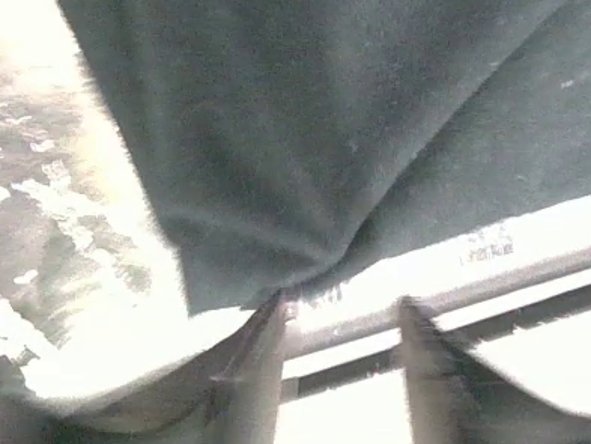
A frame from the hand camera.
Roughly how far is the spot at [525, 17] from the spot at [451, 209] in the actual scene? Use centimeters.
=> Close to 6 cm.
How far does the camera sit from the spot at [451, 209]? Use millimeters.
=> Roughly 163 mm.
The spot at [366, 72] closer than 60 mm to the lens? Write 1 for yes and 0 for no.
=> 0
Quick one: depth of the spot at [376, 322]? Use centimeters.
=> Depth: 22 cm.
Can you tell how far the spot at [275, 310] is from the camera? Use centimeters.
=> Roughly 13 cm from the viewpoint.
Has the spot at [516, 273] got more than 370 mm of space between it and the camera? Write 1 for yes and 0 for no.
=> 0
